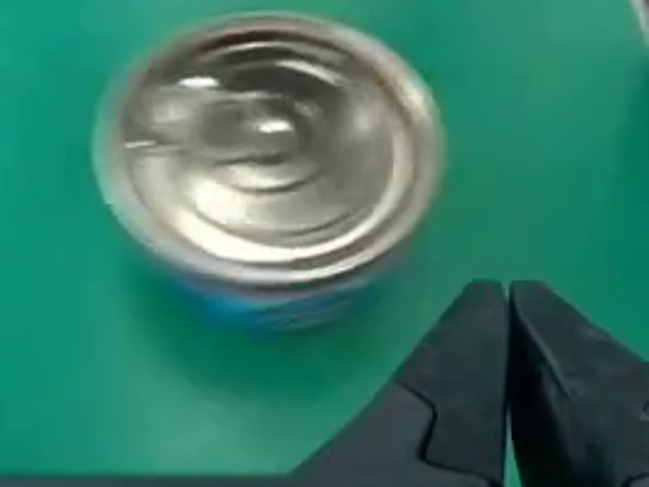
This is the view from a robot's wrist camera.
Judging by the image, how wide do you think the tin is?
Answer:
82 millimeters
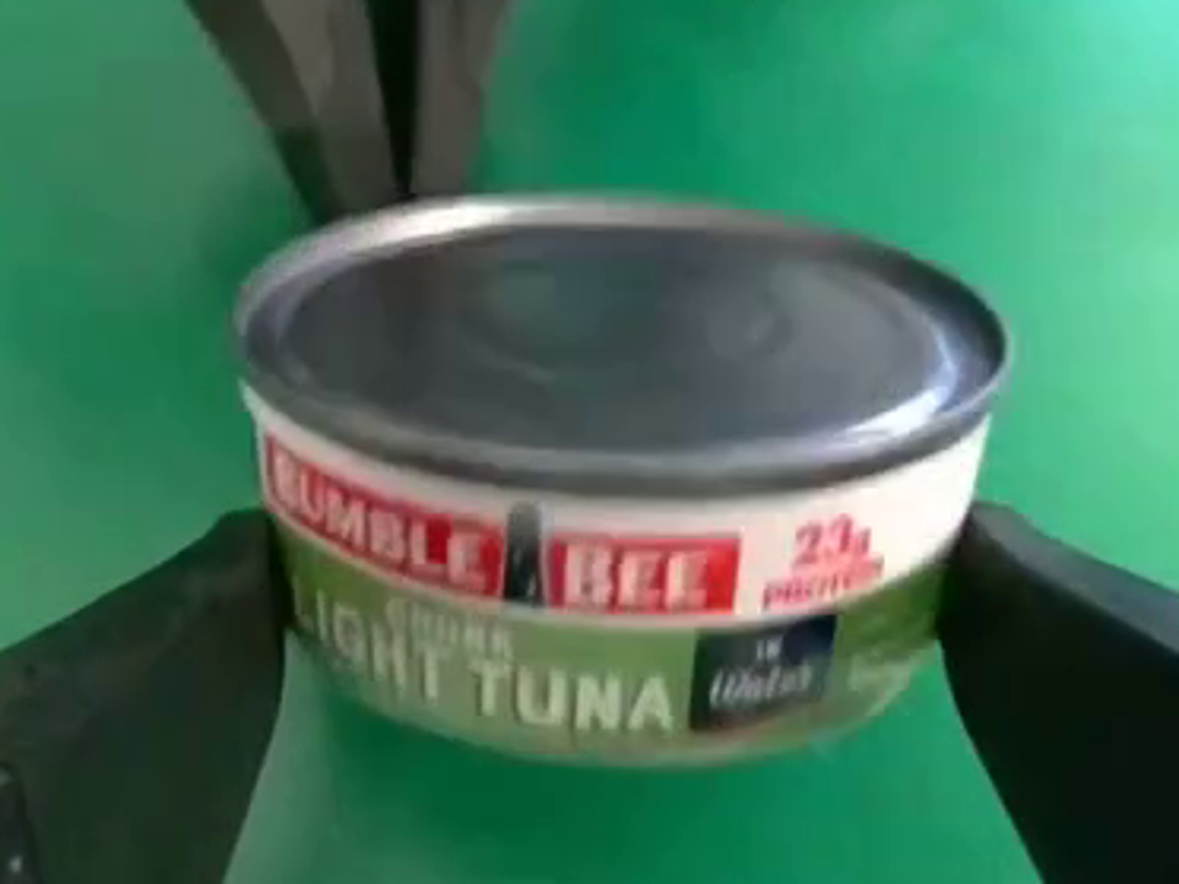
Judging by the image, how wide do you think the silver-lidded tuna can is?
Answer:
68 millimeters
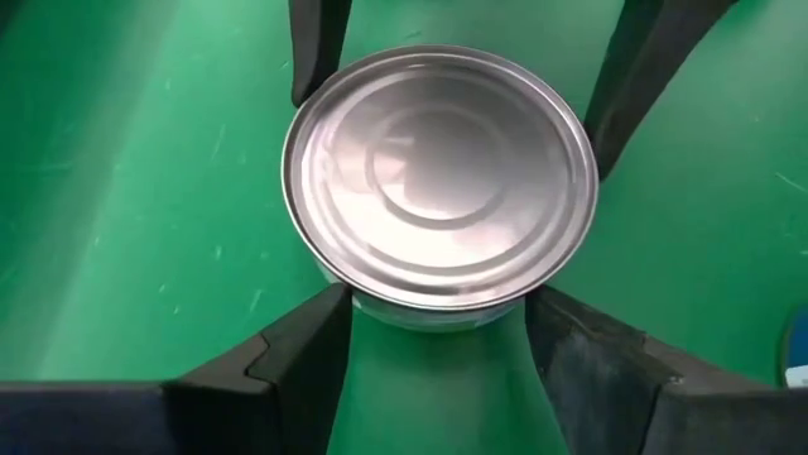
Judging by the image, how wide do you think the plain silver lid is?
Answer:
79 millimeters
